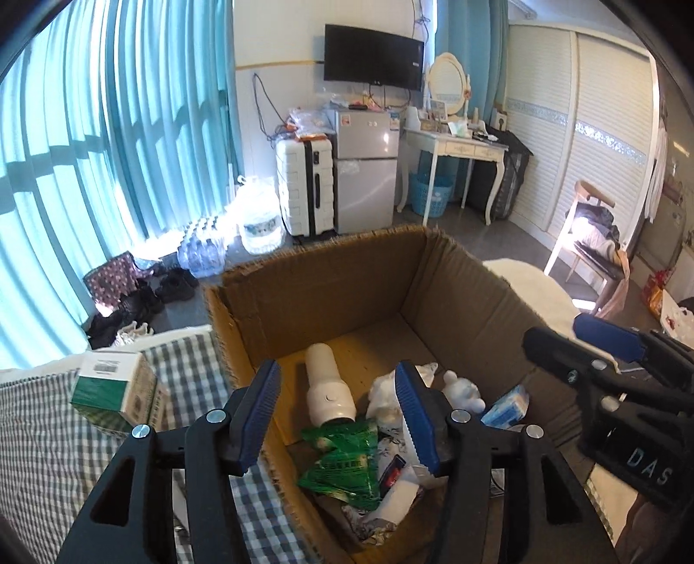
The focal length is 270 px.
- Of the spot at (198, 174) and the spot at (235, 99), which has the smaller depth? Reply in plain English.
- Of the spot at (235, 99) and the spot at (198, 174), the one nearer the lens is the spot at (235, 99).
- Camera-to-spot at (249, 142) range? Reply in plain English.
- Looking through the camera, the spot at (249, 142) is about 147.4cm away.
- For the spot at (317, 274) and the spot at (148, 472), which is farther from the camera? Reply in plain English.
- Of the spot at (317, 274) and the spot at (148, 472), the one sitting further away is the spot at (317, 274).
- Please tell me the depth of the spot at (418, 288) as seen from the camera. Reply in plain English.
- The camera is separated from the spot at (418, 288) by 31.4cm.
- What distance is the spot at (457, 320) from the camera at? Reply in plain English.
- From the lens, the spot at (457, 320) is about 27.2cm away.
